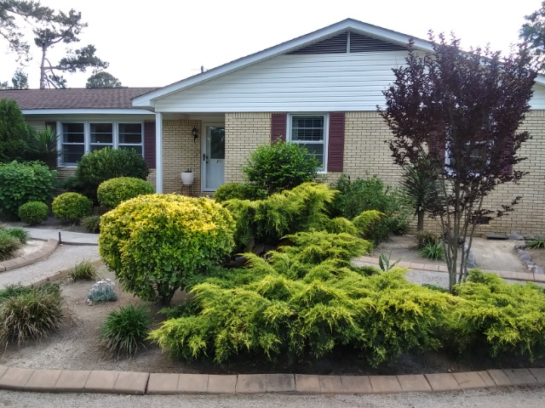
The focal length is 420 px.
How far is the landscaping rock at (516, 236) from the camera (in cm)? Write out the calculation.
Edge pixels: (506, 235), (523, 236)
Physical span ≈ 39.5 cm
Span in pixels = sqrt((523 - 506)^2 + (236 - 235)^2) = 17 px
Depth = focal length * physical span / span in pixels = 420 * 39.5 / 17 = 975.9 cm
